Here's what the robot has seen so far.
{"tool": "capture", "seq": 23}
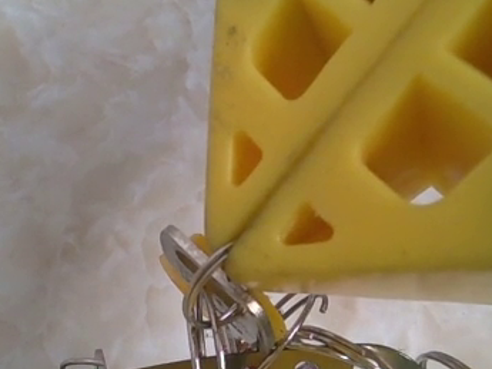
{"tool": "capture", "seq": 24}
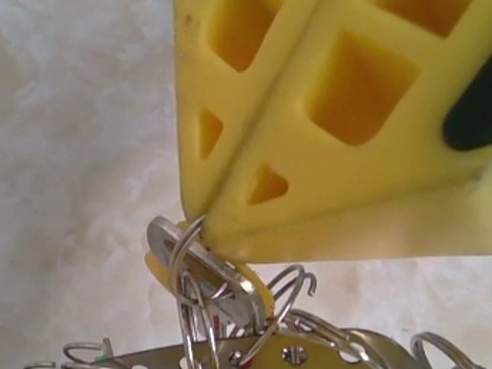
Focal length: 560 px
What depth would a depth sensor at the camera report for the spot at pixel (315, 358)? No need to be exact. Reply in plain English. In camera coordinates, the spot at pixel (315, 358) has a depth of 10 centimetres.
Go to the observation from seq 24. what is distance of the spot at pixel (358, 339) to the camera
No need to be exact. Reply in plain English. The range from the camera to the spot at pixel (358, 339) is 11 centimetres.
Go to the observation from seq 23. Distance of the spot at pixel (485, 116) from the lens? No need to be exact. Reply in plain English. Looking through the camera, the spot at pixel (485, 116) is about 5 centimetres away.
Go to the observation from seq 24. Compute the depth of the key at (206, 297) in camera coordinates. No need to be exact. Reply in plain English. The key at (206, 297) sits 9 centimetres from the camera.
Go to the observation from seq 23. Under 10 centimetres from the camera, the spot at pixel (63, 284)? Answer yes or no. no
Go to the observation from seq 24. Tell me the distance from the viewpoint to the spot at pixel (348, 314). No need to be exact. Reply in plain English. The distance from the camera to the spot at pixel (348, 314) is 24 centimetres.
